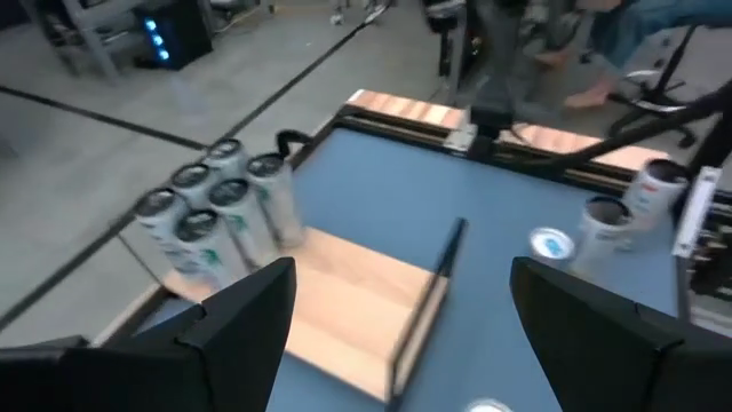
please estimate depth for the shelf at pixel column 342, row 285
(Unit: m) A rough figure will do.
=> 0.56
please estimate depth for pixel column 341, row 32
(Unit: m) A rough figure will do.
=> 3.31
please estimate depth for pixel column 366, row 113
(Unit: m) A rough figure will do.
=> 0.95
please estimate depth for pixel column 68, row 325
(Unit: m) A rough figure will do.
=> 1.40
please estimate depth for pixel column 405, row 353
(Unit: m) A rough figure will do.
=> 0.48
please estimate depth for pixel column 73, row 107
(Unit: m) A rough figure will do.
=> 2.56
